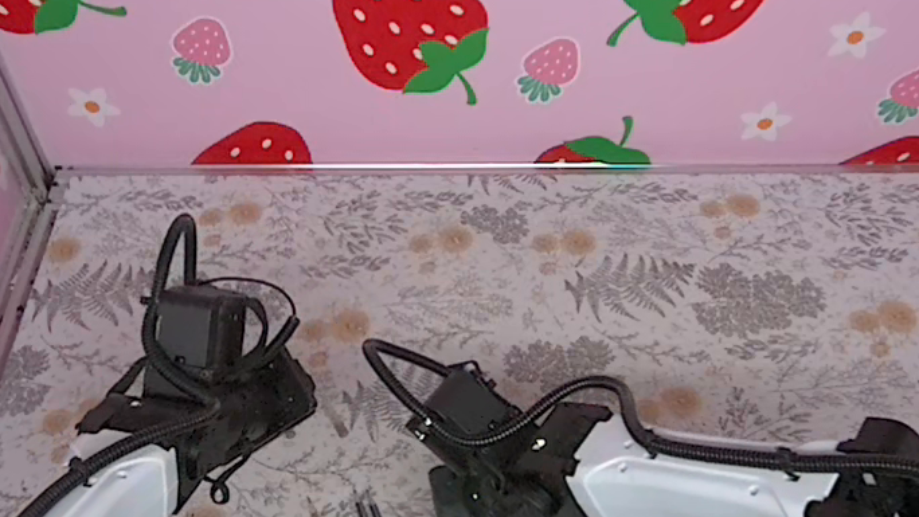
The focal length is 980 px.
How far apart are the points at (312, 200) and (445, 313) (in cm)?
24.0
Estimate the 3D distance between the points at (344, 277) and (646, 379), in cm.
36.3
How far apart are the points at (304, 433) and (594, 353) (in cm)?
32.2
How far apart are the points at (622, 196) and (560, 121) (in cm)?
12.1
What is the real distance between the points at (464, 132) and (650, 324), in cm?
33.9
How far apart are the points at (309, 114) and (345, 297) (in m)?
0.250
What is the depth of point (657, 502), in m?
0.601
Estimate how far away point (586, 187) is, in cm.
123.2
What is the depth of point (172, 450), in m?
0.614
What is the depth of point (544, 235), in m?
1.180
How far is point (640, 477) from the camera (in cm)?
61.2
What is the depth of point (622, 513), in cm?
62.9
